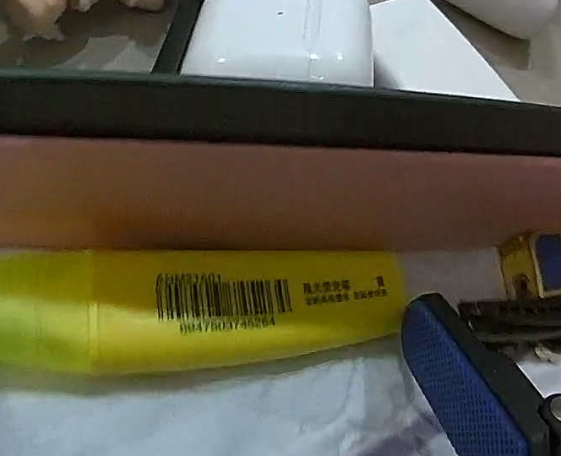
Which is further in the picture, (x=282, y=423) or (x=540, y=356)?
(x=540, y=356)

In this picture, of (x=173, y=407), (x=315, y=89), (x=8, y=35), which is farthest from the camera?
(x=8, y=35)

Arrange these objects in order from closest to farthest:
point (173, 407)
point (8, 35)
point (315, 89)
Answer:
point (315, 89) → point (173, 407) → point (8, 35)

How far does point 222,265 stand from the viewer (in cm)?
11.0

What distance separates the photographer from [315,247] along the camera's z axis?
0.396ft

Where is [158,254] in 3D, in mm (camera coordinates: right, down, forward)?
(-25, 6, 106)

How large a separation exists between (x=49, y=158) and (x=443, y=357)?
84 millimetres

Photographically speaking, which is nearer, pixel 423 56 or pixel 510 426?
pixel 510 426

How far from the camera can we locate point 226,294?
10.7 centimetres

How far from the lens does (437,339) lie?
4.09 inches

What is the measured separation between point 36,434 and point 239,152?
2.80 inches

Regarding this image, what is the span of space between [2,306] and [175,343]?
0.113 ft

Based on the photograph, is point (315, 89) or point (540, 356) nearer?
point (315, 89)

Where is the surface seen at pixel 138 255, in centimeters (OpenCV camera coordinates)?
(-2.9, 0.6, 10.4)

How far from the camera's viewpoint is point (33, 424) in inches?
3.72

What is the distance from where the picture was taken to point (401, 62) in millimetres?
129

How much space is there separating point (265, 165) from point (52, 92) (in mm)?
37

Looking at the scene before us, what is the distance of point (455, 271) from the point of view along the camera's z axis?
137mm

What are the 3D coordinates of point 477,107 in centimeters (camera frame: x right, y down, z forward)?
(3.5, -1.9, 8.4)

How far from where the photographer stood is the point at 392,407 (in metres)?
0.118

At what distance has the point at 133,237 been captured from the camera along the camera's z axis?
0.347 feet

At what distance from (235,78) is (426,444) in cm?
9.6

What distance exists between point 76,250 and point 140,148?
42 millimetres
